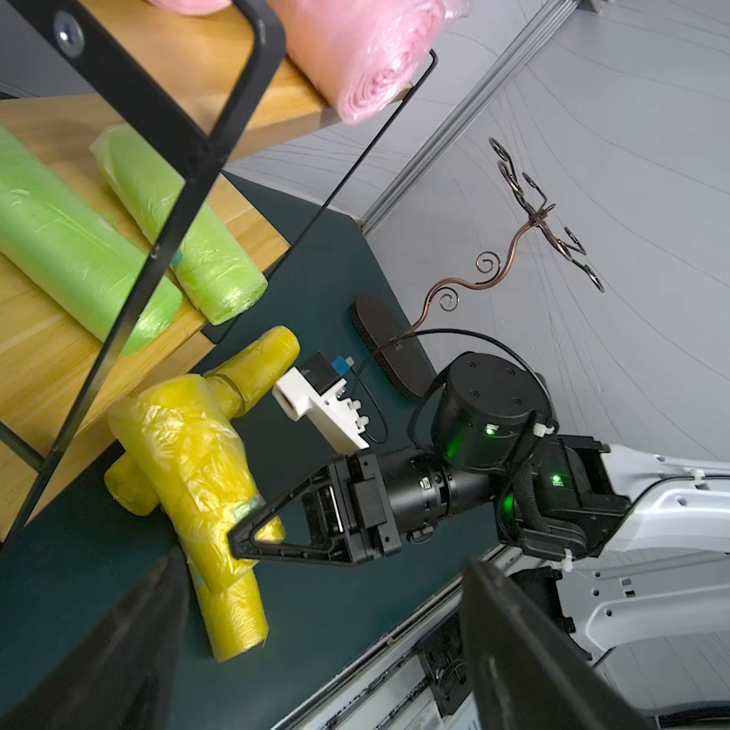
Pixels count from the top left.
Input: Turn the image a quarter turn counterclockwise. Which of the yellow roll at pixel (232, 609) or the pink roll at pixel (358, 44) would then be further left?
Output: the pink roll
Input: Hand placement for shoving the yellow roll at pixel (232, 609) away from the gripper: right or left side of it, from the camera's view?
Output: right
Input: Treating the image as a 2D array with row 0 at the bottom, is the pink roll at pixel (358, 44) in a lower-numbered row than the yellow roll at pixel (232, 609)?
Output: no
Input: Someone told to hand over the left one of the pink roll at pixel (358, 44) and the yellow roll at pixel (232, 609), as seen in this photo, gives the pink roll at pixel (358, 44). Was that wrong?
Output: yes
